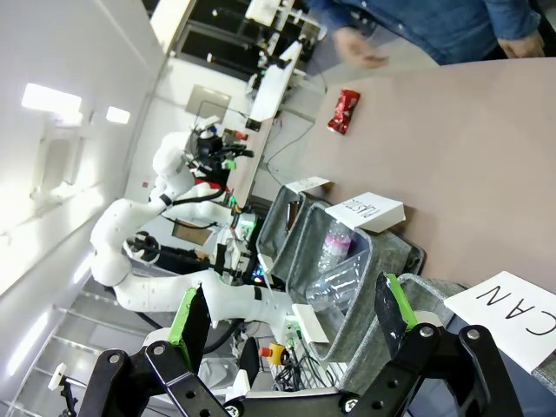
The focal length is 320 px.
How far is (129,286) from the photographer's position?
0.786 meters

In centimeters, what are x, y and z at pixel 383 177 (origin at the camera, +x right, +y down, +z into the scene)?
(22.3, -8.1, 60.7)

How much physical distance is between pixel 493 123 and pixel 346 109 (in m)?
0.479

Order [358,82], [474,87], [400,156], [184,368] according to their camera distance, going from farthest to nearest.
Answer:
[358,82]
[400,156]
[474,87]
[184,368]

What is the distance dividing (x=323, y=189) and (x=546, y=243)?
0.654 meters

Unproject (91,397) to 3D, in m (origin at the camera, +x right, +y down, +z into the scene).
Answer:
(-0.052, 0.052, 0.071)

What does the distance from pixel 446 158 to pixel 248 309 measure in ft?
2.342

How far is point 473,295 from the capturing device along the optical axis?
236 millimetres

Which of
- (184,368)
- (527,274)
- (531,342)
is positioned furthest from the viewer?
(527,274)

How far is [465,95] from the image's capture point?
397 millimetres

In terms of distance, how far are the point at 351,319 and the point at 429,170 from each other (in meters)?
0.266

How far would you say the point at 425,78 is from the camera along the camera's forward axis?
1.672 ft

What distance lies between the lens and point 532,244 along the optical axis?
10.09 inches

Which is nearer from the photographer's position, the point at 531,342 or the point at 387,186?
the point at 531,342

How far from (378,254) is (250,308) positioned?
0.614 metres

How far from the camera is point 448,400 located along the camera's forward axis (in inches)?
11.75

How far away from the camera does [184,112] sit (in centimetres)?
473.6

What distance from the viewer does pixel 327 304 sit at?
60.0 cm

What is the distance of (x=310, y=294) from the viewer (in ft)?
2.109

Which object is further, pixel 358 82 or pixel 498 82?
pixel 358 82

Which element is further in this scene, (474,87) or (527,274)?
(474,87)

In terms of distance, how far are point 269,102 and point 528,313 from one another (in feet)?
6.583

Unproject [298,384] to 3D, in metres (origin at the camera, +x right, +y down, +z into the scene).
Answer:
(0.081, 0.514, 0.888)
